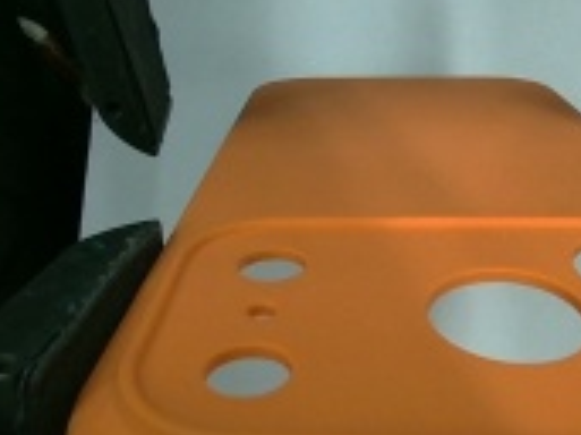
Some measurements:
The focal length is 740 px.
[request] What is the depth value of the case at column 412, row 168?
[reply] Around 103 mm.
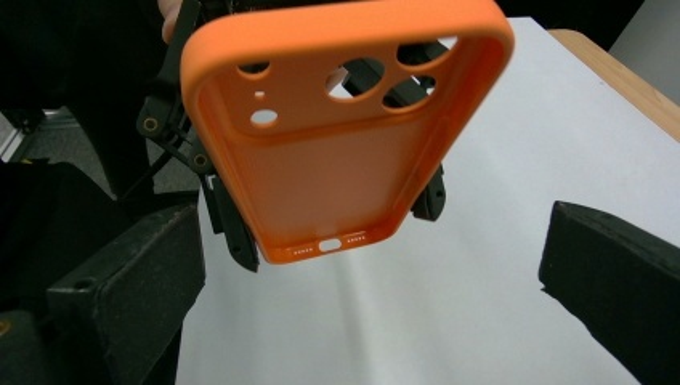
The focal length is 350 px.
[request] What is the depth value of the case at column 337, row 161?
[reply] Around 123 mm.
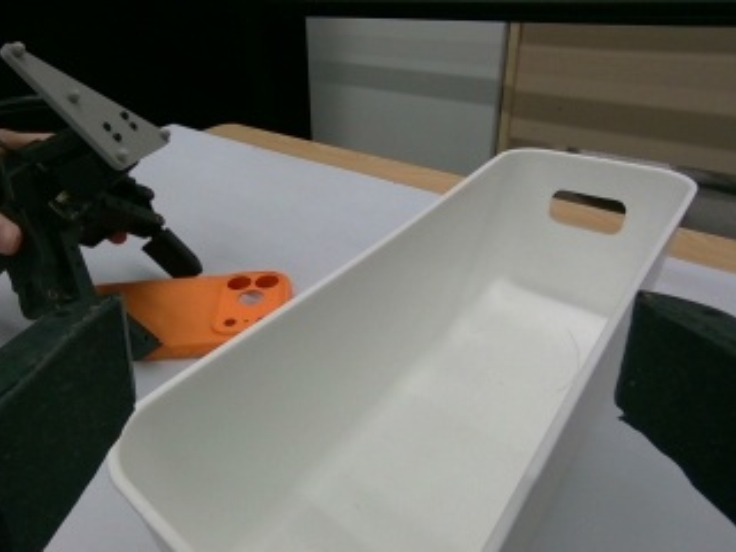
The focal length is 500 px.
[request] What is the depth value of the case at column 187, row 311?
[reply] Around 313 mm.
